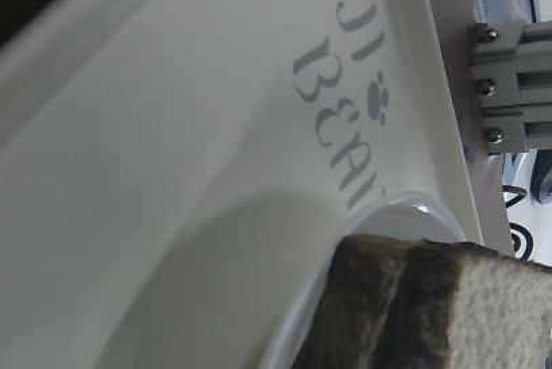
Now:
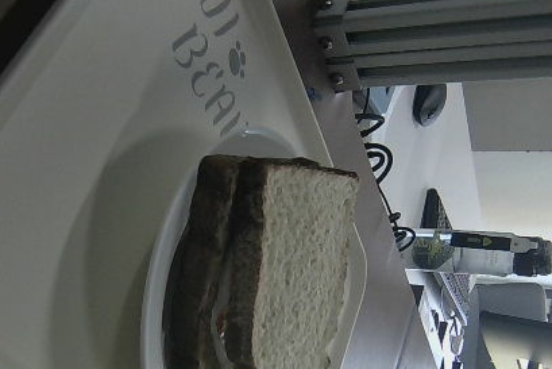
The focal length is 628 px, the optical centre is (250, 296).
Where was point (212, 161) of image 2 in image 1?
[362, 246]
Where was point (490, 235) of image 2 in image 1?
out of view
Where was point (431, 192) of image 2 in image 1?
hidden
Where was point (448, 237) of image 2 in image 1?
out of view
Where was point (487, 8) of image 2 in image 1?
out of view
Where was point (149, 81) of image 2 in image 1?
[255, 115]
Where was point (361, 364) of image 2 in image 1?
out of view
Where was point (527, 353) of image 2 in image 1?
out of view
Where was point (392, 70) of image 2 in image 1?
out of view
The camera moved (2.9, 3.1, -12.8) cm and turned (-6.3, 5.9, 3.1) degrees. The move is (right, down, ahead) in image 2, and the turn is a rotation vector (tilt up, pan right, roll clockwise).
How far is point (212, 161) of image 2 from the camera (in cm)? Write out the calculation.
Same point in image 1: (362, 246)
Lens distortion: small
Corrected for the turn = (362, 246) rotated by (6.3, -5.9, -3.1) degrees = (293, 172)
Disparity in x = 293 - 212 = 81 px
Pixels from centre = 293 - 250 = 43 px
Depth = (focal length * move right - pixels from centre * move ahead) / disparity = (628 * 2.9 - 43 * (-12.8)) / 81 = (1821.2 - (-550.4)) / 81 = 2371.6 / 81 = 29.3 cm
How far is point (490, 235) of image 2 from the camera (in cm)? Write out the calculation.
Same point in image 1: out of view, so can't triangulate
Estimated depth: about 100.1 cm
